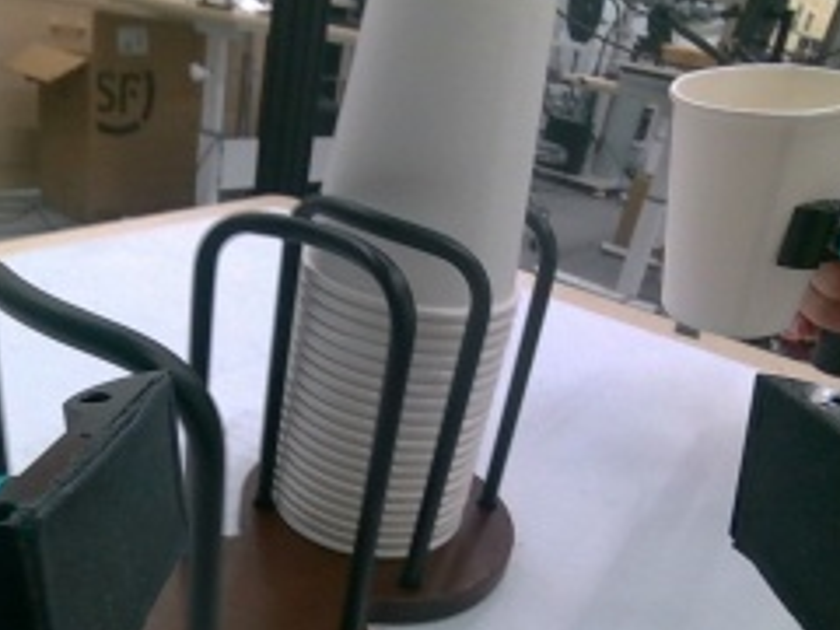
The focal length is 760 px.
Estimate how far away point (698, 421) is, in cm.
45.8
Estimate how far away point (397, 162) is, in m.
0.216
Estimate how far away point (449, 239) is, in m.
0.203
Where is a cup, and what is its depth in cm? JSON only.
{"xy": [775, 120], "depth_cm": 25.7}
